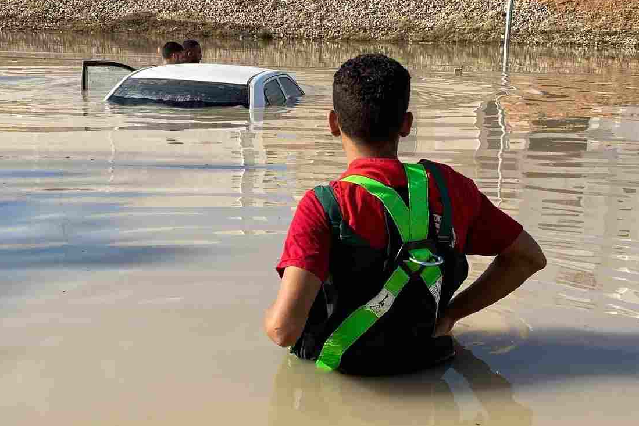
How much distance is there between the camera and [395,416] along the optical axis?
11.0 ft

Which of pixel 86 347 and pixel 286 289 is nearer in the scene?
pixel 286 289

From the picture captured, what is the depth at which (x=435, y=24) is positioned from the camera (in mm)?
42924

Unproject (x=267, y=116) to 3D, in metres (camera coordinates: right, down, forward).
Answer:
(-0.66, -1.21, 11.81)

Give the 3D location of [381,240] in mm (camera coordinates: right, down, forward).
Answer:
(208, 92, 3176)

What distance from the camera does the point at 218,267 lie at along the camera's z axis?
523cm

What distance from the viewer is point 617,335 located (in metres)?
4.20

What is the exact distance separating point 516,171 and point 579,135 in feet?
9.62

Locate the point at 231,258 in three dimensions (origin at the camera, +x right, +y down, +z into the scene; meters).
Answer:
(-0.51, 0.26, 5.42)

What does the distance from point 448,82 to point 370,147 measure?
16521mm

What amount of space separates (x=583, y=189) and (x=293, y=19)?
36.7 m

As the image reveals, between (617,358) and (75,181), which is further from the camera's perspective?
(75,181)

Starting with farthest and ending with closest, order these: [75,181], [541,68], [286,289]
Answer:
[541,68]
[75,181]
[286,289]

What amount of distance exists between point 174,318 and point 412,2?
4285 centimetres

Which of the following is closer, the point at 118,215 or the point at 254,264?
the point at 254,264

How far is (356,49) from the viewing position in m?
35.4

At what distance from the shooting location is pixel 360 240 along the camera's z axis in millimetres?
3138

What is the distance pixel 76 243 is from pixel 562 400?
10.7ft

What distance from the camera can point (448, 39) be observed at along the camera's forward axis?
4061cm

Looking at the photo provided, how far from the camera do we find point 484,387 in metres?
3.60

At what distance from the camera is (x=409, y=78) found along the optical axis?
3229 millimetres

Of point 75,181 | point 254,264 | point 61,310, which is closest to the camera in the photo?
point 61,310

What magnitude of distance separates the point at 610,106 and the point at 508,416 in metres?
12.4
